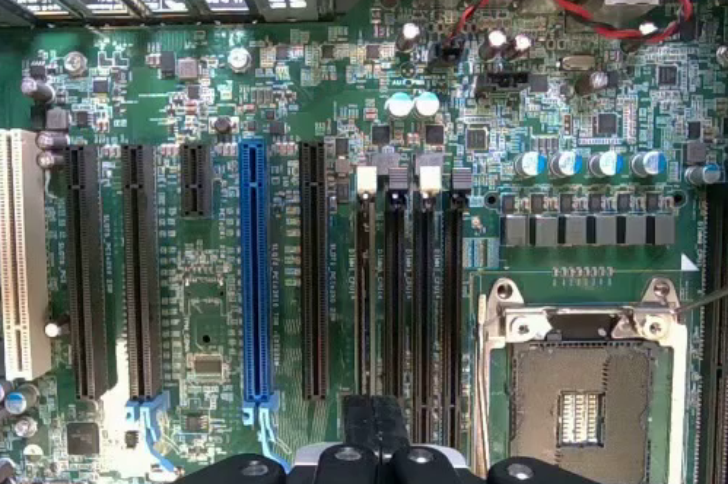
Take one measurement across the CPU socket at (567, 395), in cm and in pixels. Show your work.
Physical size ~ 7.4 cm
Endpoints: (482, 395), (684, 395)
Apparent size = 684 - 482 = 202 px
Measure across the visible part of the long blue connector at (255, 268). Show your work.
Physical size ~ 9.1 cm
Endpoints: (252, 137), (259, 404)
Apparent size = sqrt((259 - 252)**2 + (404 - 137)**2) = 267 px
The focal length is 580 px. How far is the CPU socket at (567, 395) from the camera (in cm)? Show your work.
Distance = focal length * physical size / apparent size = 580 * 7.4 / 202 = 21.2 cm
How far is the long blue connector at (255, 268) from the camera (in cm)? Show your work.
Distance = focal length * physical size / apparent size = 580 * 9.1 / 267 = 19.8 cm
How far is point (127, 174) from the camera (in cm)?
19.5
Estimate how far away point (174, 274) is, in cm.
20.5
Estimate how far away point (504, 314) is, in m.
0.200
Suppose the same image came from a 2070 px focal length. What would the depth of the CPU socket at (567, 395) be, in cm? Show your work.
Distance = focal length * physical size / apparent size = 2070 * 7.4 / 202 = 75.8 cm
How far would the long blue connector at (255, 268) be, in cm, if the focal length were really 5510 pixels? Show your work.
Distance = focal length * physical size / apparent size = 5510 * 9.1 / 267 = 187.8 cm
